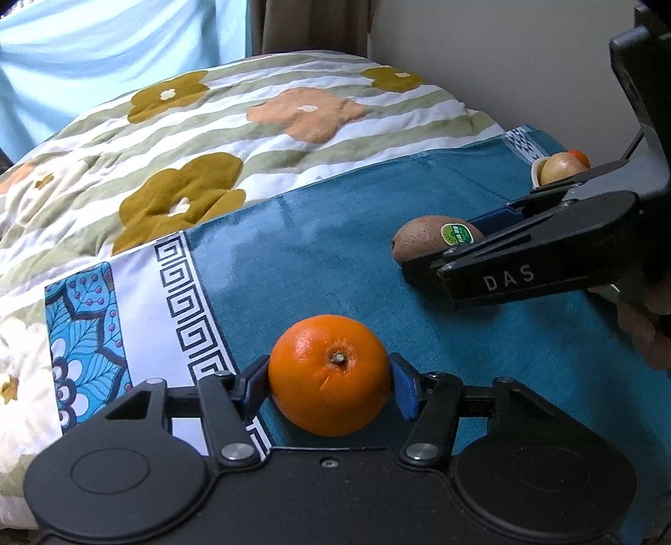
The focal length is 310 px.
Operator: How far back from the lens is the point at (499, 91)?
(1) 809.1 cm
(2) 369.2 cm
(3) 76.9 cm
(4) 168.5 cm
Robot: (3)
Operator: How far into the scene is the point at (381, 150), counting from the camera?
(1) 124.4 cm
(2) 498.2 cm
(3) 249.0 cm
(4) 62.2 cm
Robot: (4)
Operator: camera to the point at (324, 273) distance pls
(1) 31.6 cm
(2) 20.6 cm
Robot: (2)
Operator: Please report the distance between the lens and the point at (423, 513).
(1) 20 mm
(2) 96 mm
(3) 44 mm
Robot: (3)
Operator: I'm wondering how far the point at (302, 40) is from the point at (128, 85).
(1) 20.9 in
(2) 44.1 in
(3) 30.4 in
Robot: (3)
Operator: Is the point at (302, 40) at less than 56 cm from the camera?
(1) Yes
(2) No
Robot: (2)
